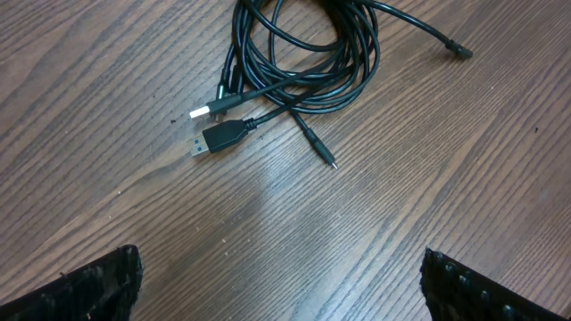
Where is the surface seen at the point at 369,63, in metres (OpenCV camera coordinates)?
(0.073, -0.085, 0.254)

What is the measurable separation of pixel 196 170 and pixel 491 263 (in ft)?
0.933

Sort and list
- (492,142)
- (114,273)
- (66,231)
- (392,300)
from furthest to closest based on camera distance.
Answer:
1. (492,142)
2. (392,300)
3. (66,231)
4. (114,273)

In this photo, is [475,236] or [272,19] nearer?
[272,19]

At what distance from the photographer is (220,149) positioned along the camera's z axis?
0.196 metres

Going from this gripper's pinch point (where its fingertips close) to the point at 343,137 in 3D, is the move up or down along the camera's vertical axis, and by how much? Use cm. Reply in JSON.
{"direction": "up", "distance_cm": 5.4}

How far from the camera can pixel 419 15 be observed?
268mm

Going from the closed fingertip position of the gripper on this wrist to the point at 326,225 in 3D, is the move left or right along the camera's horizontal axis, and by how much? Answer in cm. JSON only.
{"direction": "right", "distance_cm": 3.4}

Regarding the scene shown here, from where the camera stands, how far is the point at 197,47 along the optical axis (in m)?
0.233

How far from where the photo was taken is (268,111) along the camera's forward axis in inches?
9.49

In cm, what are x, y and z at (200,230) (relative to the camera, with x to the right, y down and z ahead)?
(-6.8, 5.5, 22.9)

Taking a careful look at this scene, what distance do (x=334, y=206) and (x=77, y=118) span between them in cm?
21.3

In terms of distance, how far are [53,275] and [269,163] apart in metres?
0.180

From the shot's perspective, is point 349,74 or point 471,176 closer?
point 349,74

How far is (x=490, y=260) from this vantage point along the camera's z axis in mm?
273

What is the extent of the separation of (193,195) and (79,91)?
116mm

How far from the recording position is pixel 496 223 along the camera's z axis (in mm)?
276

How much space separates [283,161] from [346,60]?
3.99 inches

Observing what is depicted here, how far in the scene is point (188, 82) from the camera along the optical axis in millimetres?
231

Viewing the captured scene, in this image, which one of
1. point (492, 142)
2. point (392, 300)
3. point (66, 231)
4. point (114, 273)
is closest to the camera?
point (114, 273)

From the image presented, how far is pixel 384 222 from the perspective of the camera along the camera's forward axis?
0.256 metres

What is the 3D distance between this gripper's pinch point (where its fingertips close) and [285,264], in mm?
154

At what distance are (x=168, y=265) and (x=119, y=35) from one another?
0.600 feet

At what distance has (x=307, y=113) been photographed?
22.5cm

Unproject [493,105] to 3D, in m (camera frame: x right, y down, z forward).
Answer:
(0.201, -0.054, 0.279)

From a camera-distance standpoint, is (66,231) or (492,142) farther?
(492,142)

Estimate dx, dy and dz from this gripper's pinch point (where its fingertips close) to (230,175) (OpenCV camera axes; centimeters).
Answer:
(-4.4, -2.2, 13.9)
